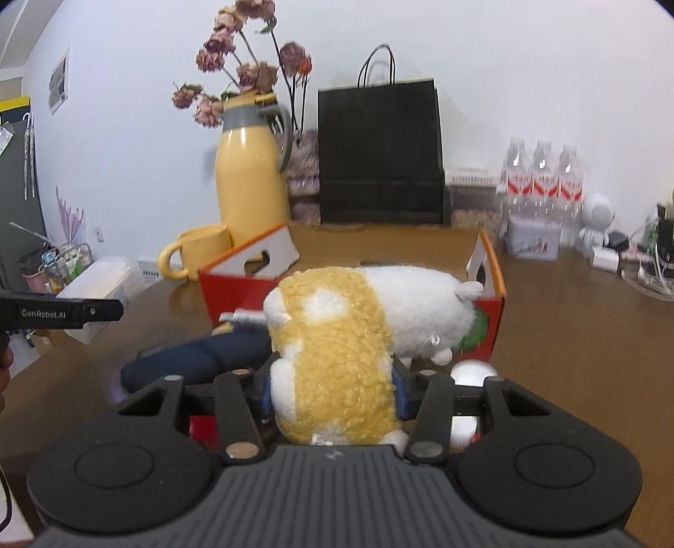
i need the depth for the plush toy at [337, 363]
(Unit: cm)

Roughly 10.6 centimetres from the viewpoint.

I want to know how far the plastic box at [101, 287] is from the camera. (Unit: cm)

The camera is 21.9 centimetres from the plastic box at [101, 287].

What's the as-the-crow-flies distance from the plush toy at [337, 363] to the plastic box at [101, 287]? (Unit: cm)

About 23.5 centimetres apart.

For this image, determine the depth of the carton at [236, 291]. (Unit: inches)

Roughly 13.2 inches.

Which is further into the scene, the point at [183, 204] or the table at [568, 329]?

I think the point at [183, 204].

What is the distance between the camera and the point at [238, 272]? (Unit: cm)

I'd say 41.2 centimetres.

